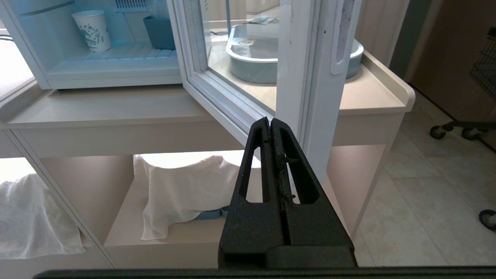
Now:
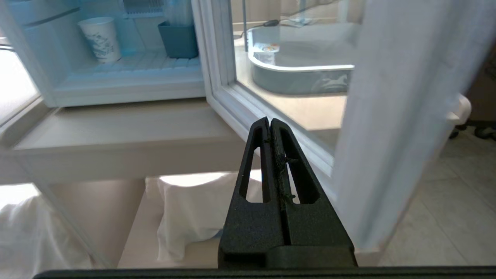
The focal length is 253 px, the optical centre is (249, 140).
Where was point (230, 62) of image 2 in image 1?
[201, 51]
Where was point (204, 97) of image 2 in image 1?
[181, 83]
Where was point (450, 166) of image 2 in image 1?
[435, 165]
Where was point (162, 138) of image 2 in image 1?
[141, 117]
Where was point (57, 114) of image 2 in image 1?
[50, 95]
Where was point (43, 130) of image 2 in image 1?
[36, 109]
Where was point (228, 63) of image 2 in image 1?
[200, 52]
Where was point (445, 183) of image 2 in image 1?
[428, 181]
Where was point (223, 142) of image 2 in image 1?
[194, 122]
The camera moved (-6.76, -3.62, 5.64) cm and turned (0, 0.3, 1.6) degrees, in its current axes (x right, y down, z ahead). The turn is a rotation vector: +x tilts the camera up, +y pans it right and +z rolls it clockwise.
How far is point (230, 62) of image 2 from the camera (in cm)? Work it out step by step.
Same point in image 1: (201, 51)
Lens distortion: small
Without the rotation = (201, 51) rotated by (0, -0.3, -1.6) degrees = (197, 52)
Parallax in x = 197 - 230 = -33 px
Pixels from centre = 197 - 249 = -52 px
Depth = (focal length × move right - pixels from centre × move ahead) / parallax = (253 × (-6.76) - (-52) × 5.64) / (-33) = (-1710.28 - (-293.28)) / (-33) = -1417 / (-33) = 42.9 cm
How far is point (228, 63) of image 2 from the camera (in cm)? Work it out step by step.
Same point in image 1: (200, 52)
Lens distortion: small
Without the rotation = (200, 52) rotated by (0, -0.3, -1.6) degrees = (196, 53)
Parallax in x = 196 - 228 = -32 px
Pixels from centre = 196 - 249 = -53 px
Depth = (focal length × move right - pixels from centre × move ahead) / parallax = (253 × (-6.76) - (-53) × 5.64) / (-32) = (-1710.28 - (-298.92)) / (-32) = -1411.36 / (-32) = 44.1 cm
